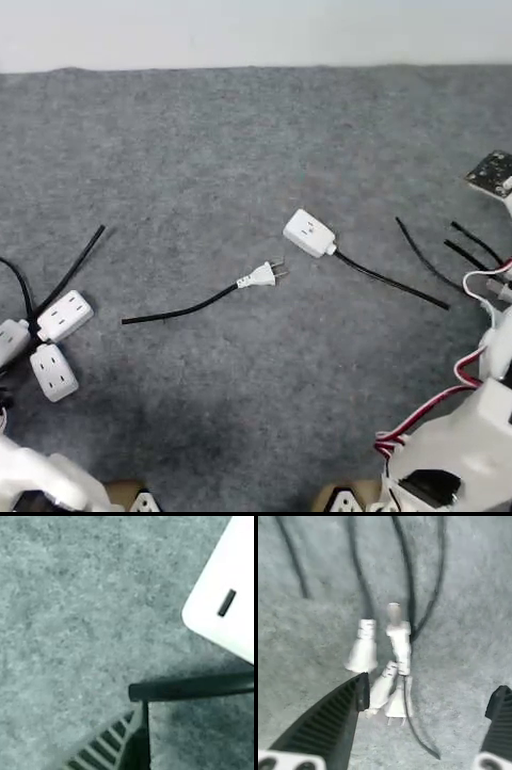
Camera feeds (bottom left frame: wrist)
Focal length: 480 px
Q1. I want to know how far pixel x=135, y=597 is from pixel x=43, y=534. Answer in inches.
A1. 1.3 inches.

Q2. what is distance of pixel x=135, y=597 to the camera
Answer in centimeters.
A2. 13.4 centimeters.

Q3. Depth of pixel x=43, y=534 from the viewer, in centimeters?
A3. 14.2 centimeters.

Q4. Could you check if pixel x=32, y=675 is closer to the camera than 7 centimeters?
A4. No.

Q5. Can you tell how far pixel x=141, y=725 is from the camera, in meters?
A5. 0.110 meters.

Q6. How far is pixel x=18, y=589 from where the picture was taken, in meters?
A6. 0.144 meters.

